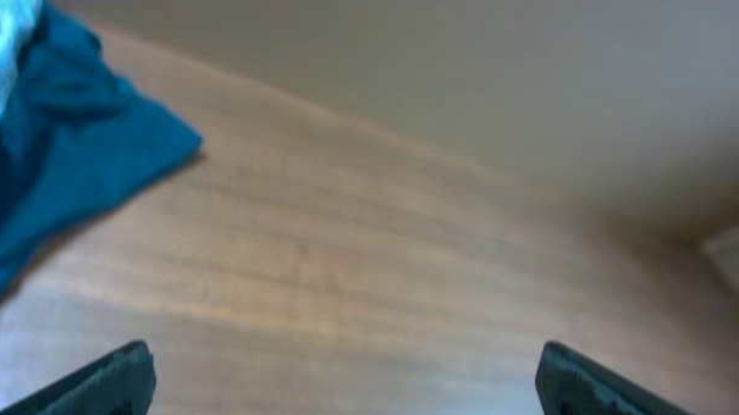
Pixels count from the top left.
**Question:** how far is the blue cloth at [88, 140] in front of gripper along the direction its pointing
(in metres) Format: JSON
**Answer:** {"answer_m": 0.276}

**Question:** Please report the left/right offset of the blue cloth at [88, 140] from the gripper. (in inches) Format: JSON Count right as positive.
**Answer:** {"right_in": -9.2}

